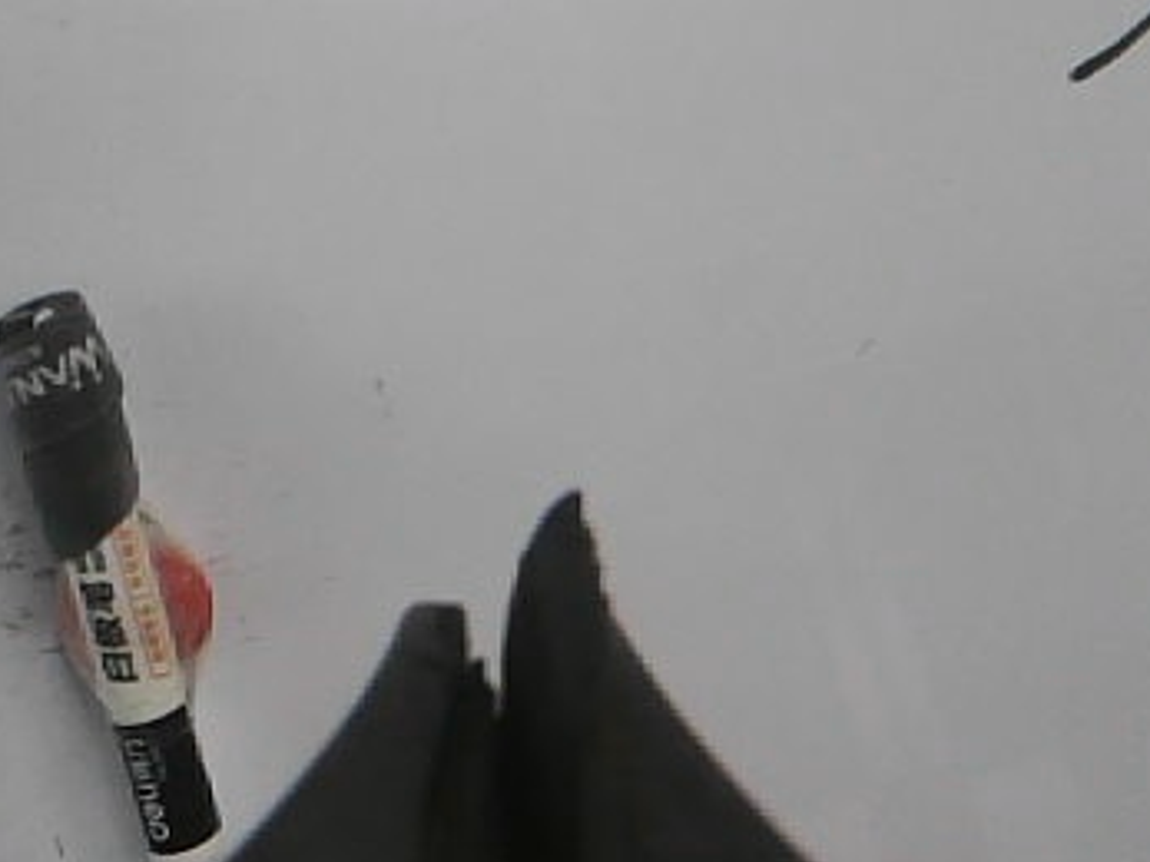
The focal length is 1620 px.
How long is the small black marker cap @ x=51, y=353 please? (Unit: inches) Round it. The longest visible dimension of the small black marker cap @ x=51, y=353 is 2 in.
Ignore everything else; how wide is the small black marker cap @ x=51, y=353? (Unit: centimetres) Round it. The estimated width of the small black marker cap @ x=51, y=353 is 2 cm.
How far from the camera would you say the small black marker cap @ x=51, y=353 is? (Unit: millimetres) Measured from the camera, the small black marker cap @ x=51, y=353 is 293 mm away.
